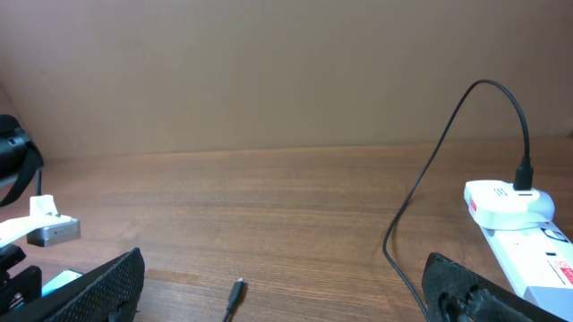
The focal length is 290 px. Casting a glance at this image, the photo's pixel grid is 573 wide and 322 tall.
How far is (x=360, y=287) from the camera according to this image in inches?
11.71

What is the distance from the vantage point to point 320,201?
45.0 centimetres

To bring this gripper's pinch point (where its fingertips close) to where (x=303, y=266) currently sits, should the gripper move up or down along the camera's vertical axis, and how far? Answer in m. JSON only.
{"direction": "down", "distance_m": 0.089}

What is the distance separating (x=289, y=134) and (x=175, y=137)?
0.30m

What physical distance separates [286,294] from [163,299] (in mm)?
143

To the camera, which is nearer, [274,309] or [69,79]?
[274,309]

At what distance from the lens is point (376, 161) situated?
0.53 m

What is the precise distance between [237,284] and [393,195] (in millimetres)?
257

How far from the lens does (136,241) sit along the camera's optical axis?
0.43m

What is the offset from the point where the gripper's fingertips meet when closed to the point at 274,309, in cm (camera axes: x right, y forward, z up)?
(-0.9, 19.7, -11.6)

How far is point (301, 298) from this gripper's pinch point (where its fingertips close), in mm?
231

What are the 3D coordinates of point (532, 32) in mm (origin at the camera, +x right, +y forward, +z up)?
(394, 456, 203)

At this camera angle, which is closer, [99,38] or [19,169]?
[19,169]

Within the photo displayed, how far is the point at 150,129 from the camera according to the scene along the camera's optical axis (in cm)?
74.9

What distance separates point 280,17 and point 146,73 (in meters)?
0.35

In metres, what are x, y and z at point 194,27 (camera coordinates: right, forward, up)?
(-0.183, 0.593, 0.273)

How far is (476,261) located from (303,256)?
7.34 inches

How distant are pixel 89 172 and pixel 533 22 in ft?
3.18

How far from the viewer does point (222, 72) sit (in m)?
0.62

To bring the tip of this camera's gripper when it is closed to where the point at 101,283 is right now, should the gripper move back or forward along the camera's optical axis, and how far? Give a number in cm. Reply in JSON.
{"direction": "back", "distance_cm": 2.1}

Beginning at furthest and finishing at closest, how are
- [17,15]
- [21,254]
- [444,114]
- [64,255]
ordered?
[17,15]
[444,114]
[64,255]
[21,254]

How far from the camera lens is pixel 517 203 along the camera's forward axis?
0.955ft

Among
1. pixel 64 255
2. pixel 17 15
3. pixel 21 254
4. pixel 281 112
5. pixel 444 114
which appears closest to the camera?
pixel 21 254

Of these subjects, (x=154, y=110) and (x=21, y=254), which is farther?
(x=154, y=110)

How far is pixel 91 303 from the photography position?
0.230 feet

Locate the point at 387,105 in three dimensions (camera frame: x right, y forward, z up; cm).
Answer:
(20.3, 56.7, 10.8)

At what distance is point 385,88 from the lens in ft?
1.81
